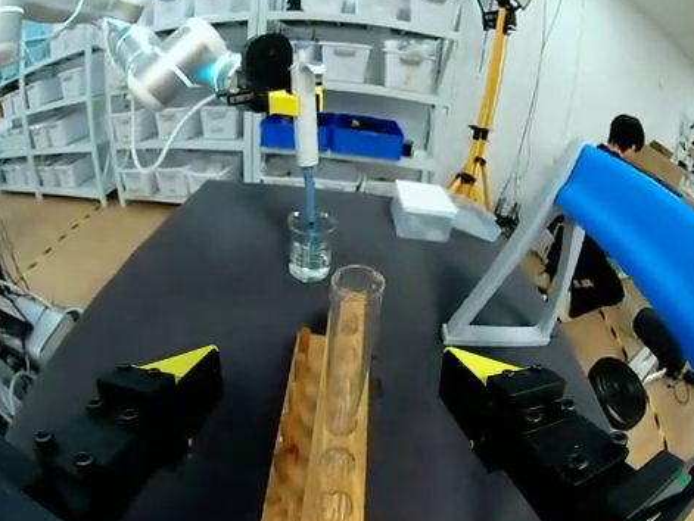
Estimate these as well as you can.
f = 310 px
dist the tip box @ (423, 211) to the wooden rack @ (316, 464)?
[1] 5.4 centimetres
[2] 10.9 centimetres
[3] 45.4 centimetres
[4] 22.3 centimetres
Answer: [3] 45.4 centimetres
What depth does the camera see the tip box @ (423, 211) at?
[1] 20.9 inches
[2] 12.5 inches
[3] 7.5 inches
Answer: [1] 20.9 inches
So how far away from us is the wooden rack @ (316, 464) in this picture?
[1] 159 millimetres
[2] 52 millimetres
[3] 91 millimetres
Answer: [1] 159 millimetres
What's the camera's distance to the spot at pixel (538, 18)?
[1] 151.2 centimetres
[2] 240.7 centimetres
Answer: [1] 151.2 centimetres
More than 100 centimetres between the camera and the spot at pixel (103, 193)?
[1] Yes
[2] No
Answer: [1] Yes
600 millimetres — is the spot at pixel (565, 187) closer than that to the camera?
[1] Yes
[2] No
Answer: [1] Yes
